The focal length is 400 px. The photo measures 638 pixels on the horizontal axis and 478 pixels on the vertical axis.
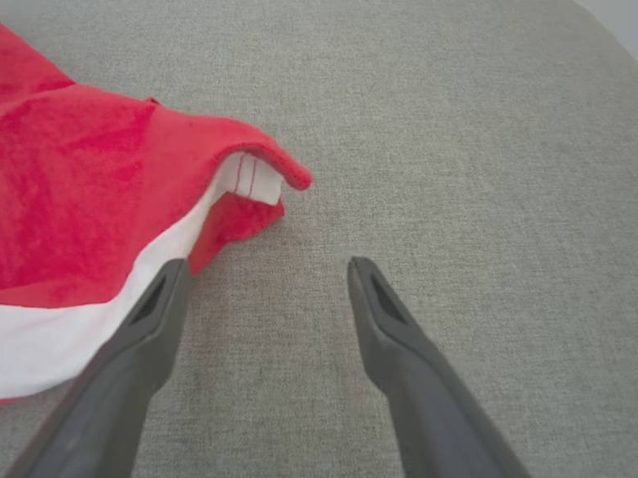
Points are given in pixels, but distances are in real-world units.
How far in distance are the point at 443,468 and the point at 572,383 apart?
128 millimetres

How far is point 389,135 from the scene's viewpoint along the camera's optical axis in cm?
21.7

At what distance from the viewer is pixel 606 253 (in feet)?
0.645

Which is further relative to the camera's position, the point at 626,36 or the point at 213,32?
the point at 626,36

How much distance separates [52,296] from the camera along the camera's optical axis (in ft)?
0.445

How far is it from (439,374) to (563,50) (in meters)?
0.312

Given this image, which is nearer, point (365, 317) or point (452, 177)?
point (365, 317)

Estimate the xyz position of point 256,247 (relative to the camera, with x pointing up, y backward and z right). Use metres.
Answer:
(-0.004, -0.173, -0.028)

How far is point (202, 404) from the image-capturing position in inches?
5.62

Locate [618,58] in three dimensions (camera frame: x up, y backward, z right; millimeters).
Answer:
(135, -306, 222)

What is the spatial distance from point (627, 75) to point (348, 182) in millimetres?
241

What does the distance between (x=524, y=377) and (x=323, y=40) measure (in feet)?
0.732

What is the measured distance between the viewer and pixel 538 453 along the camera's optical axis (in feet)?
0.486

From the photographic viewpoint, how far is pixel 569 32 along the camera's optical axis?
0.317 m

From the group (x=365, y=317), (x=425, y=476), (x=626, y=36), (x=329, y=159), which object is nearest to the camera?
(x=425, y=476)

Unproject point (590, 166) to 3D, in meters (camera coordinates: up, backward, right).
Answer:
(0.039, -0.226, 0.146)

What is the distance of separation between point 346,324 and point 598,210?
14.5 cm

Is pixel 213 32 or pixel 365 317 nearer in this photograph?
pixel 365 317

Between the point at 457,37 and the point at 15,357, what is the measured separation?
309 millimetres

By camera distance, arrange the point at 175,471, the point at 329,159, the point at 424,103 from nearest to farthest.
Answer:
1. the point at 175,471
2. the point at 329,159
3. the point at 424,103

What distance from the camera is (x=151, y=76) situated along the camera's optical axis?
0.223 metres

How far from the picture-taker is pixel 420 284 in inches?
6.87

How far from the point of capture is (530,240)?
0.636ft
